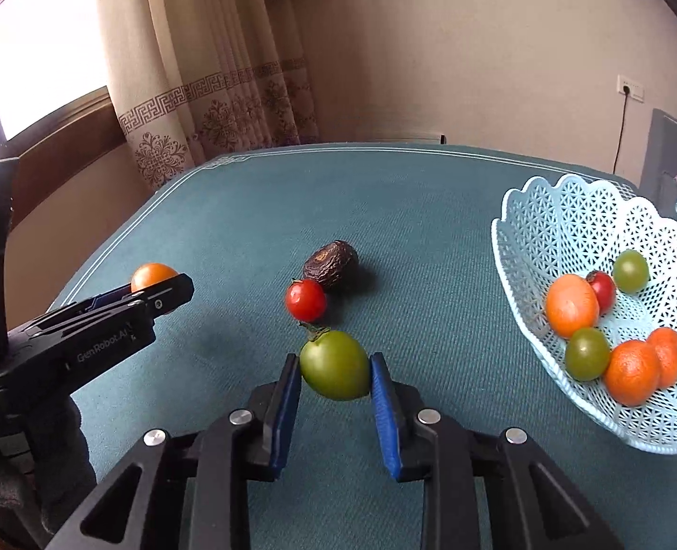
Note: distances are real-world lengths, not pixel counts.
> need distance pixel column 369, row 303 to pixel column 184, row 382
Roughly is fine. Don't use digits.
Fourteen centimetres
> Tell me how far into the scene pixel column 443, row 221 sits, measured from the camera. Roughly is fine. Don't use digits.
Twenty-five centimetres
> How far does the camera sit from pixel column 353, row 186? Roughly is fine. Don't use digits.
Thirty-two centimetres
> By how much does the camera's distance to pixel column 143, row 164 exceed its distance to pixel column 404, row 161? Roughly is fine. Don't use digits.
Seventeen centimetres
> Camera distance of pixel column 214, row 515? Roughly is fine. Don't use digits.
Four centimetres
